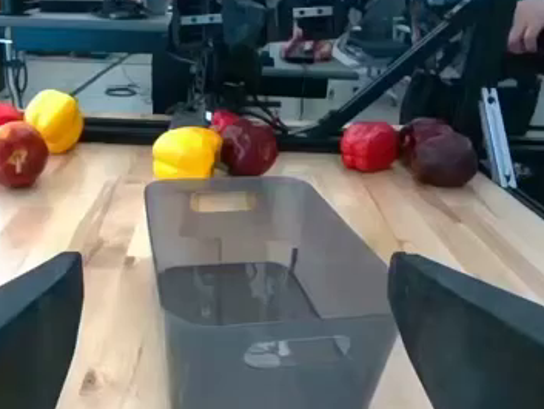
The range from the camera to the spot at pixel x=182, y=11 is fifty-four centimetres.
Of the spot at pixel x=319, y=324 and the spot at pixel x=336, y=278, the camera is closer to the spot at pixel x=319, y=324.
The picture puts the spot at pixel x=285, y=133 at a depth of seventy-eight centimetres.
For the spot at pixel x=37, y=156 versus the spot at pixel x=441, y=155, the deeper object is the spot at pixel x=441, y=155.
